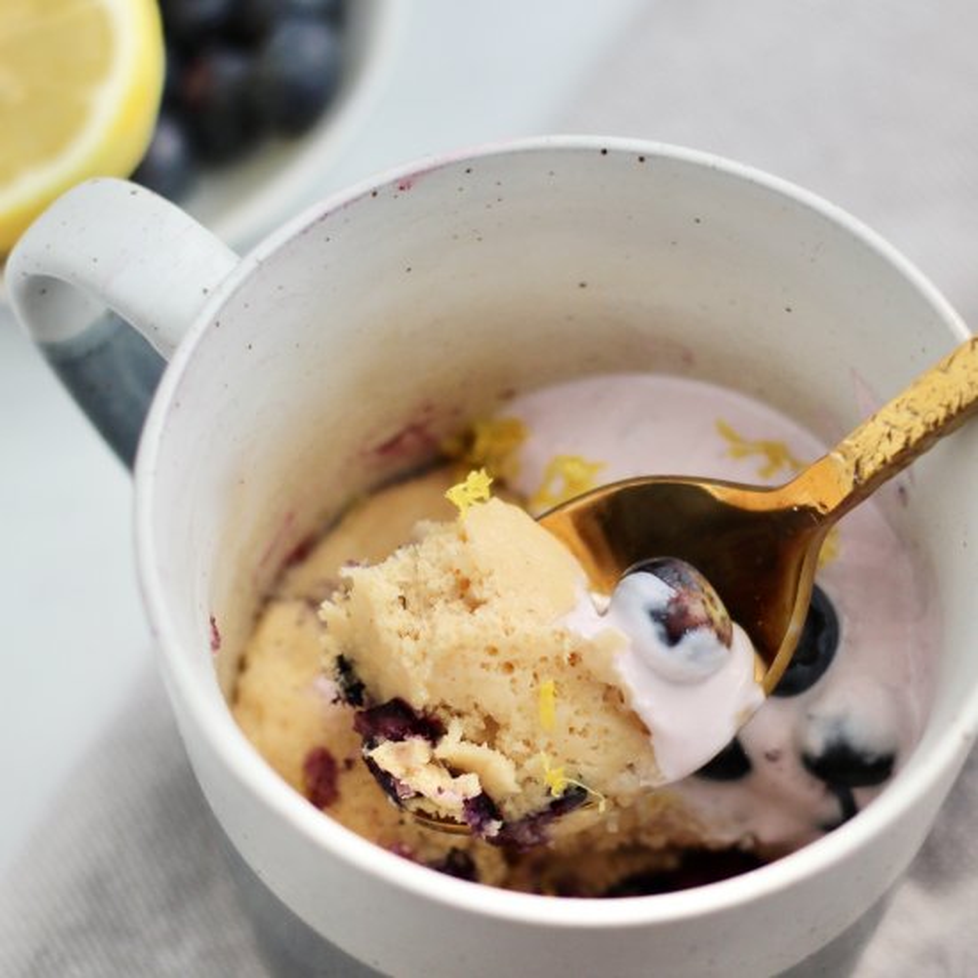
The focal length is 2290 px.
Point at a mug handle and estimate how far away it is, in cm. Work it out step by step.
Position in the image: (112, 296)
Endpoints: (112, 448), (120, 182)
Apparent size = √((120 − 112)² + (448 − 182)²) = 266 px
Real size ≈ 3.0 cm
Depth = focal length × real size / apparent size = 2290 × 3.0 / 266 = 25.8 cm
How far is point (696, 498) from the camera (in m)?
0.27
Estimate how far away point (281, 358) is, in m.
0.26
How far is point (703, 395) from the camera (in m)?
0.29
